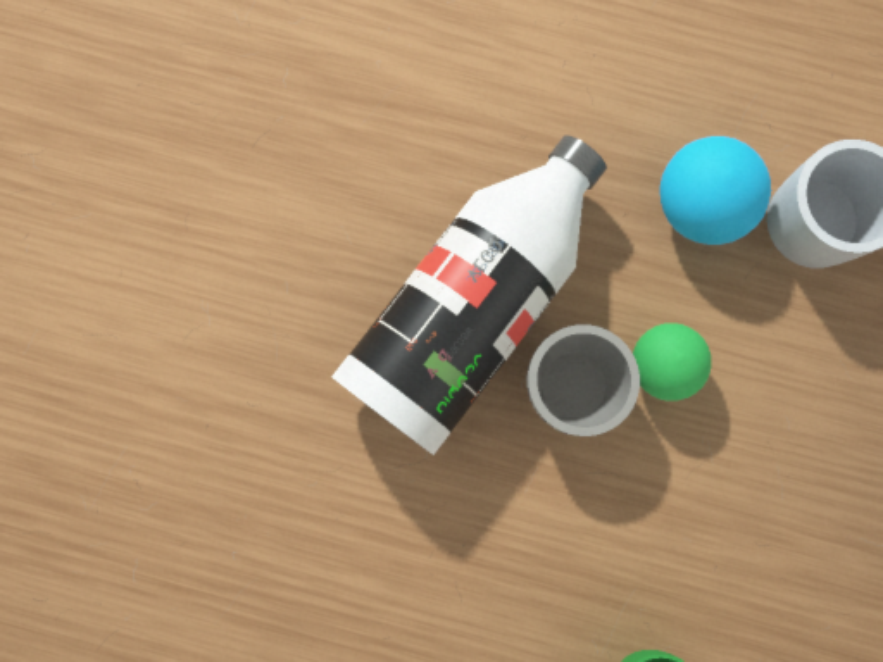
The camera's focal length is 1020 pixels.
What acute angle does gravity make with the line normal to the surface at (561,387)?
0°
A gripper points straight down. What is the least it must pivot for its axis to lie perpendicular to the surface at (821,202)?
0°
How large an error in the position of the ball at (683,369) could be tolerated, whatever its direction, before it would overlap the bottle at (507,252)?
2.0 in
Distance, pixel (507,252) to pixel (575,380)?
3.8 in
